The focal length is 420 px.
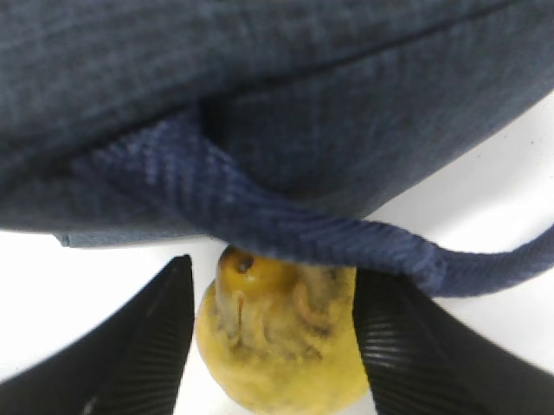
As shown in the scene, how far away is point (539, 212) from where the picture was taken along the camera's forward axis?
0.230 metres

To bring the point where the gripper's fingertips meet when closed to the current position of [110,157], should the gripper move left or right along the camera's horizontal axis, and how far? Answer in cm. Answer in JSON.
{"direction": "left", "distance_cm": 2.0}

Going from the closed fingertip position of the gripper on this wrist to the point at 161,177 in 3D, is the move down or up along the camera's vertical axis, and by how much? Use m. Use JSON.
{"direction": "up", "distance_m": 0.027}

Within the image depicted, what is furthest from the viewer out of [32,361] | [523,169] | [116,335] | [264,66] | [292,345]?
[523,169]

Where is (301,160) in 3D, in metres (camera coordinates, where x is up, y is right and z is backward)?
(0.005, 0.004, -0.071)

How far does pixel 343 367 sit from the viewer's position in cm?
13.9

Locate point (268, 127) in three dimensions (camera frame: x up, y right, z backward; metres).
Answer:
(0.009, -0.001, -0.061)

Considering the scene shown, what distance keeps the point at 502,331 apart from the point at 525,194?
0.257 feet

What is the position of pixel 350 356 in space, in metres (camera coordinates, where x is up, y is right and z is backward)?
(-0.054, 0.023, -0.139)

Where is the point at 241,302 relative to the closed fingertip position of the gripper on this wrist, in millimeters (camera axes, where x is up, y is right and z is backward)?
(-9, -11, -12)

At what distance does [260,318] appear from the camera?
132mm

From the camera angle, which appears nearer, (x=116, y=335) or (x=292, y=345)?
(x=116, y=335)

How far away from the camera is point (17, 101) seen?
0.050m

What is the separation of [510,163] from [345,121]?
0.702 ft

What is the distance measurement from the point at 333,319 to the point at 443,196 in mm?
125

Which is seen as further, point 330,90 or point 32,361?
point 32,361

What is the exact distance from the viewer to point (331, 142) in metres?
0.070

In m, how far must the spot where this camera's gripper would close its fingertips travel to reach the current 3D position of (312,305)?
0.020

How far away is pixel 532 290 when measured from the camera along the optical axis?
0.209m

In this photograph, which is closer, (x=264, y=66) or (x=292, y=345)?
(x=264, y=66)

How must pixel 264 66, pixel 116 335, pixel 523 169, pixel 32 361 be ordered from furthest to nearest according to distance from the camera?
pixel 523 169 → pixel 32 361 → pixel 116 335 → pixel 264 66

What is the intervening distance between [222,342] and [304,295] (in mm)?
34

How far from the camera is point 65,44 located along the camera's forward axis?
5.1 centimetres

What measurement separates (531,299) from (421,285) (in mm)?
135

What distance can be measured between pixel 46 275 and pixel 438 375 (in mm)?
195

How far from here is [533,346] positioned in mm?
197

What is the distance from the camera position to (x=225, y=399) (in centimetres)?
18.3
